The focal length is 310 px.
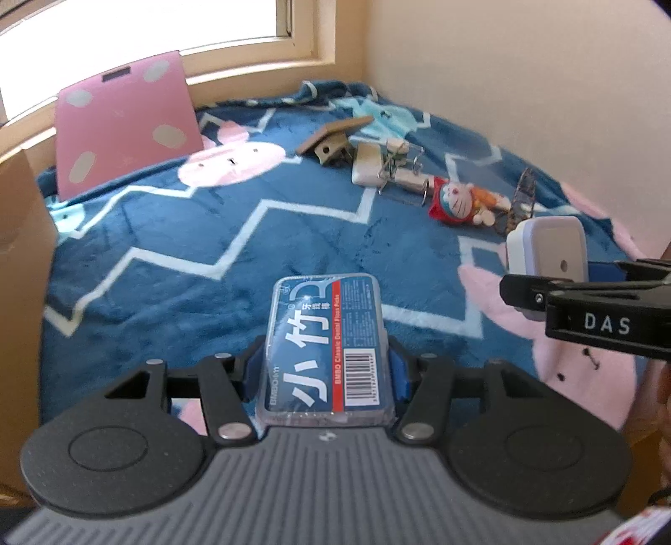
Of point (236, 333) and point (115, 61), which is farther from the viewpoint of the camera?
point (115, 61)

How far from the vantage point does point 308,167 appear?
39.5 cm

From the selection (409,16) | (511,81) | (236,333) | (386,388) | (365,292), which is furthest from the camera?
(409,16)

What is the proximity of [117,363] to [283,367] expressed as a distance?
152mm

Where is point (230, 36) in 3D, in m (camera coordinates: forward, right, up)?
(0.521, -0.208, 0.497)

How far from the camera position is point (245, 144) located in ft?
1.494

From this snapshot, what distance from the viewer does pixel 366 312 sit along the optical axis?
14.0 cm

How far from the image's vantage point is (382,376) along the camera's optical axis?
11.6 cm

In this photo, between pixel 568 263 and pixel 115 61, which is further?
pixel 115 61

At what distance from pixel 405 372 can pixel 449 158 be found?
0.383 m

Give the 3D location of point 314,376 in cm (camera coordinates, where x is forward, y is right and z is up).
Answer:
(11.8, -0.5, -4.4)

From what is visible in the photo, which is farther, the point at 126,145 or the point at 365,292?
the point at 126,145

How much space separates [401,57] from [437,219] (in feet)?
1.372

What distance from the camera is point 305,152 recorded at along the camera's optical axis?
0.417 metres

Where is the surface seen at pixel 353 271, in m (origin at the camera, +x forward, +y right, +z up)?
(0.257, 0.022, -0.005)

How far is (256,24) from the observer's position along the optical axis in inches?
20.82

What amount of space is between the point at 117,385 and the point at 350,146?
391 mm

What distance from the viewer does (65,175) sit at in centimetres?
35.3

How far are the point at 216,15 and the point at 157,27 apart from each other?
5.08 inches

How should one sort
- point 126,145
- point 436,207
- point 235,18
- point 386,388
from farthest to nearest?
point 235,18 → point 126,145 → point 436,207 → point 386,388

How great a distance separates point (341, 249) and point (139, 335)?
0.185 m

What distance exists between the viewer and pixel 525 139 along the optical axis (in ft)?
1.242

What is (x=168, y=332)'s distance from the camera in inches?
8.20
